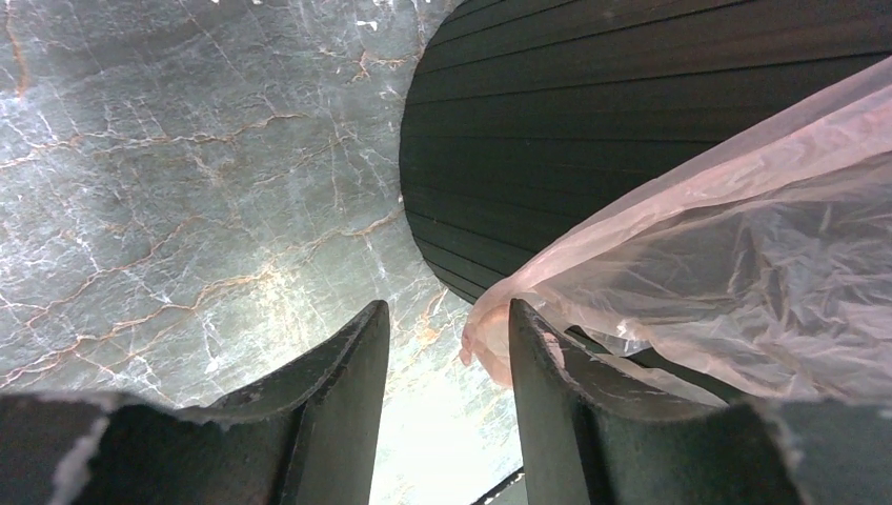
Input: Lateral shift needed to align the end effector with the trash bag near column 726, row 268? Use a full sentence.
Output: In the left-right direction, the trash bag near column 726, row 268 is displaced from the claw by 0.058 m right.
